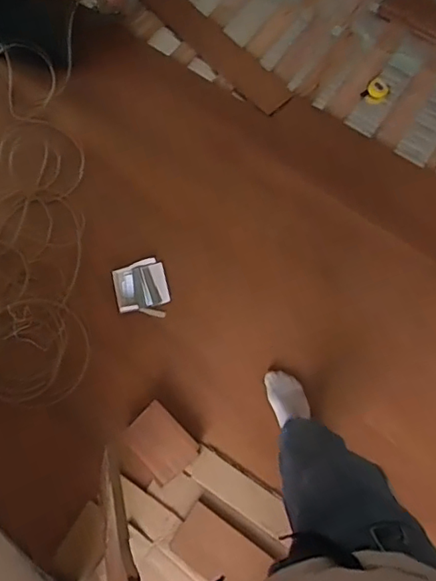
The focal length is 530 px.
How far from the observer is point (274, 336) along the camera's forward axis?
1.557 m

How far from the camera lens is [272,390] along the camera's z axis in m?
1.473

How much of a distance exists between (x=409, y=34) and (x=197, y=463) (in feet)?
4.953

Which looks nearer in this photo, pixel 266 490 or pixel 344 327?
pixel 266 490

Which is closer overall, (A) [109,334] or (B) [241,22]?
(A) [109,334]

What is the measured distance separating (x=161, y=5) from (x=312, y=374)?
142.2 centimetres

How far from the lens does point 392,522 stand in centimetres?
69.3

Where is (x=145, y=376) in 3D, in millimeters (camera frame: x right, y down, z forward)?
(-207, 233, 1519)

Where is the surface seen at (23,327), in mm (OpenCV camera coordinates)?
(-550, 100, 1488)

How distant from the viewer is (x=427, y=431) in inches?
58.77

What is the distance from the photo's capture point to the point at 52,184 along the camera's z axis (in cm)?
160.5

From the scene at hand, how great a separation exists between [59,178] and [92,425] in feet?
2.447

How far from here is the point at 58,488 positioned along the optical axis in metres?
1.486

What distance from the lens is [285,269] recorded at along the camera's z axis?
5.259 feet

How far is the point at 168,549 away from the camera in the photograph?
1.373 metres

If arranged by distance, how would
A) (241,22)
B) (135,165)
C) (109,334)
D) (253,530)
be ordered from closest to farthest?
1. (253,530)
2. (109,334)
3. (135,165)
4. (241,22)

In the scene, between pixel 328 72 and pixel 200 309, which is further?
pixel 328 72

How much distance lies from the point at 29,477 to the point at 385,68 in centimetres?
169.3

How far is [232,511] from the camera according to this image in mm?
1393

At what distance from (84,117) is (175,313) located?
72.0cm

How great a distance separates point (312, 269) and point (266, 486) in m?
0.601

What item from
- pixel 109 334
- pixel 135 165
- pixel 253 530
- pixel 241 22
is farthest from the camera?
pixel 241 22

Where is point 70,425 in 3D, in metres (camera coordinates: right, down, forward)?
(-0.414, 0.366, 1.512)
